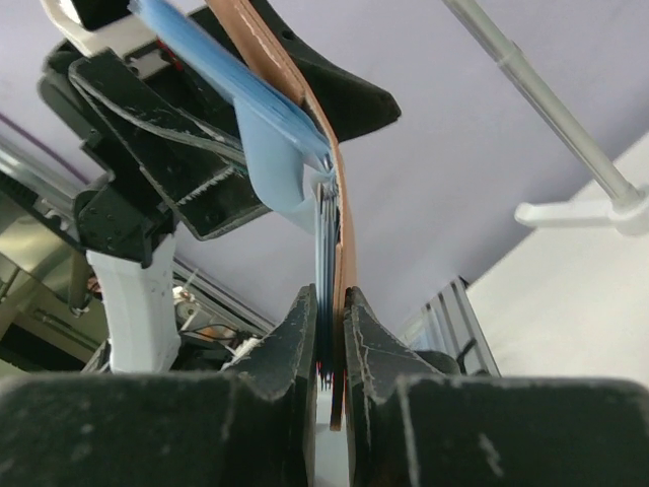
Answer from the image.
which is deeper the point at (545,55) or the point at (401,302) Between the point at (545,55) and the point at (401,302), the more distant from the lens is the point at (401,302).
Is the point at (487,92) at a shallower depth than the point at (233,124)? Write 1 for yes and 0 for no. 0
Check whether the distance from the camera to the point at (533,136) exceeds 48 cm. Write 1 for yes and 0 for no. 1
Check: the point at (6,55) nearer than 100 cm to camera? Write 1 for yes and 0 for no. 1
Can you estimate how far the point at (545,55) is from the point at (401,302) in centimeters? The Euclidean distance from the point at (401,302) to the point at (545,55) measures 43.9 cm.
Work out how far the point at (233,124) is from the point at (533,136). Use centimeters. distance from the point at (233,124) to the point at (533,136) is roughly 53.0 cm
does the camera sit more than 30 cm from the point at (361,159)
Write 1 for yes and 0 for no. 1
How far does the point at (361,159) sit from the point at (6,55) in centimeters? The real-world distance between the point at (6,55) and the point at (361,159) is approximately 52.5 cm.
